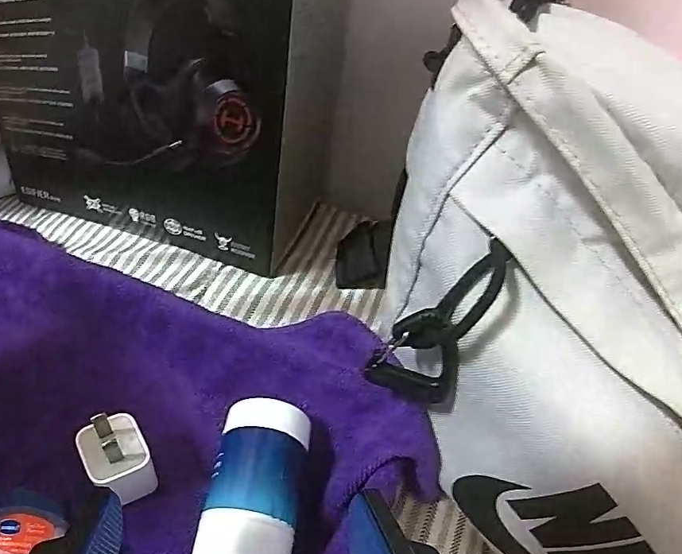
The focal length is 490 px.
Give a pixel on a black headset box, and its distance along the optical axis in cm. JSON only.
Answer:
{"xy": [145, 70], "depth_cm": 22.0}

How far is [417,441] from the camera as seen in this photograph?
18.0cm

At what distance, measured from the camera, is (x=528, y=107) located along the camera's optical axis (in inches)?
5.05

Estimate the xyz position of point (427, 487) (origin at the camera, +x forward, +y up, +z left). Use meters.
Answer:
(0.193, -0.087, -0.040)

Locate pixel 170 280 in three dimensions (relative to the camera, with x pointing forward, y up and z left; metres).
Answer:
(0.280, -0.001, 0.101)

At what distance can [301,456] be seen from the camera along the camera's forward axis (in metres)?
0.179

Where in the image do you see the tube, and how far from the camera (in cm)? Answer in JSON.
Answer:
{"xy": [249, 500], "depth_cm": 15.5}

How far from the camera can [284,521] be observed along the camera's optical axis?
0.510ft

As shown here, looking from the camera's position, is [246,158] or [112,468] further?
[246,158]

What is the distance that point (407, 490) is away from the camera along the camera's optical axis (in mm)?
205

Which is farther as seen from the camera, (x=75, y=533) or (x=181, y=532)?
(x=181, y=532)

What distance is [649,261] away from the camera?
0.437 ft

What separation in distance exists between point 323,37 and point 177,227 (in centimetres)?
14.3

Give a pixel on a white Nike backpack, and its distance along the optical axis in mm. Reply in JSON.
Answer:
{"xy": [623, 308], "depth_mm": 137}

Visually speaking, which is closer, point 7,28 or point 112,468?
point 112,468

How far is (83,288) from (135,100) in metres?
0.105

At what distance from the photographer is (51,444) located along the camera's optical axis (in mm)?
184

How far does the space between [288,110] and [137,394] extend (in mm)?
153

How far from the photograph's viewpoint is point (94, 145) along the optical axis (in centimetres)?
26.0

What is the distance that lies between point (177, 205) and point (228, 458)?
16.2 cm
